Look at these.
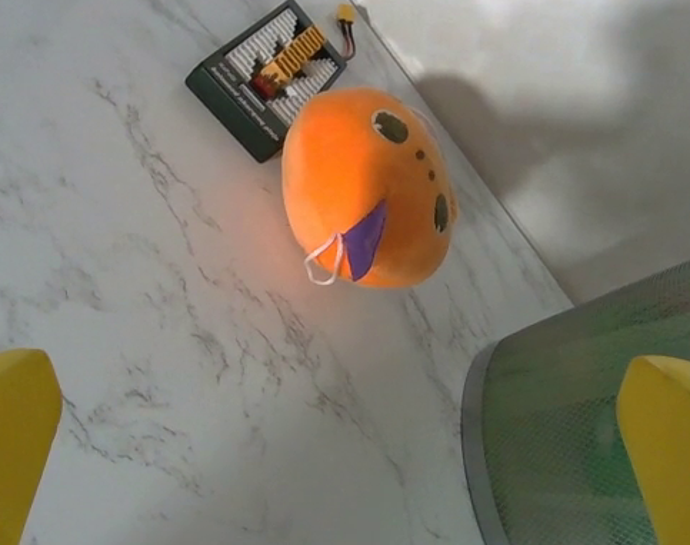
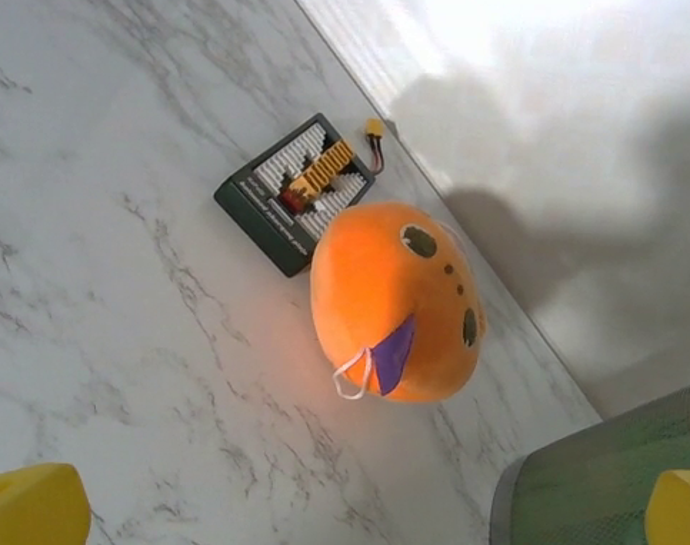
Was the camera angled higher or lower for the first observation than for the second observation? Lower
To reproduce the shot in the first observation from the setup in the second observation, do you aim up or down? Down
